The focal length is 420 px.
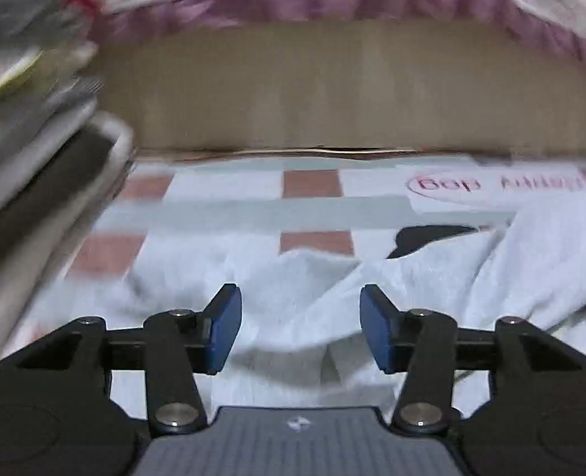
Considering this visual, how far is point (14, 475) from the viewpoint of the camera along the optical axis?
44 millimetres

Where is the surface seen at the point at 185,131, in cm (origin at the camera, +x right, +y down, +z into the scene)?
(-14.9, -14.7, 55.2)

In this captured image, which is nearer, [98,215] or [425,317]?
[425,317]

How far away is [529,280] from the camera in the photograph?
314 millimetres

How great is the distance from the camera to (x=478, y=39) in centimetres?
47.0

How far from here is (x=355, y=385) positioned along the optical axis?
24.9 centimetres

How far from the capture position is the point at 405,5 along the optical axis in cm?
44.3

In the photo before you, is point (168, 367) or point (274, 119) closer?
point (168, 367)

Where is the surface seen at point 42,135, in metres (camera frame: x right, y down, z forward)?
(-0.265, -0.103, 0.371)

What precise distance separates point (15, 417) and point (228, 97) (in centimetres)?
52.0

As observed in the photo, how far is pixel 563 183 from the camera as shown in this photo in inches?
17.45

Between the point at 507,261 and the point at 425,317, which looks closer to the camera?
the point at 425,317

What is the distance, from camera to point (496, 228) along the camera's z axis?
37.0cm

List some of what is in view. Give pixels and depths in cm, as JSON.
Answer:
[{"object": "white garment", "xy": [487, 276], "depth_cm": 32.0}, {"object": "checked mat", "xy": [236, 209], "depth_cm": 39.3}]

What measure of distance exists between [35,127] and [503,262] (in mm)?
473

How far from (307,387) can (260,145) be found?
0.390 metres

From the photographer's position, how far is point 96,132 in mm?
462

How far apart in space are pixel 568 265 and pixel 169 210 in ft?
1.270
